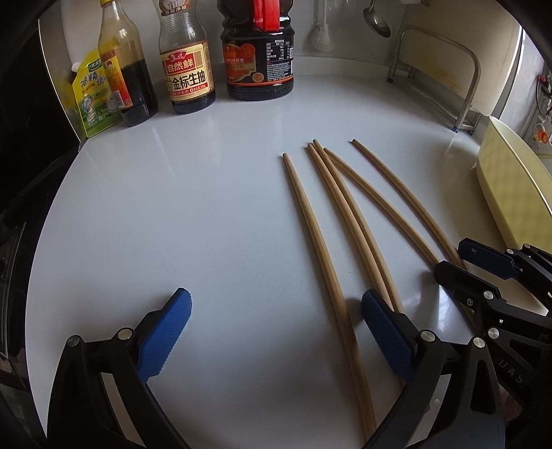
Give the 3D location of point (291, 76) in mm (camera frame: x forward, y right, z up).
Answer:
(243, 22, 220)

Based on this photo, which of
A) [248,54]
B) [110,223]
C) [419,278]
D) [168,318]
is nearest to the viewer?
[168,318]

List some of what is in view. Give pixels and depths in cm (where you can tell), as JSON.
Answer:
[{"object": "glossy white countertop", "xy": [172, 207], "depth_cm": 15.2}, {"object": "pale cream plastic tray", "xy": [510, 186]}]

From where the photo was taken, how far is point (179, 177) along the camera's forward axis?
17.1 centimetres

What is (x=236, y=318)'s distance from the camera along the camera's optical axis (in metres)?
0.110

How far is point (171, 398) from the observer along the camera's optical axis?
0.267 feet

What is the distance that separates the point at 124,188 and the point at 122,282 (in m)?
0.103

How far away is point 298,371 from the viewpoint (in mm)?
93

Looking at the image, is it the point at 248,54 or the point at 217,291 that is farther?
the point at 248,54

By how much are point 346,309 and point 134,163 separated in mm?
245

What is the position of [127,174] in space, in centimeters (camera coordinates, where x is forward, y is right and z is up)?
(18.0, -15.8, 6.1)

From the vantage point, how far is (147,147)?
0.204 metres

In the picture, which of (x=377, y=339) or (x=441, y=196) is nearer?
(x=377, y=339)

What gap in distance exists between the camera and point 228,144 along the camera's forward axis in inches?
7.62

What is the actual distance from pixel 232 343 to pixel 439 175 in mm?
247

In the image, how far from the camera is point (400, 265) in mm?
124

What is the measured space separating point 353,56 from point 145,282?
1.656ft

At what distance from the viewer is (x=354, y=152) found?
0.186m
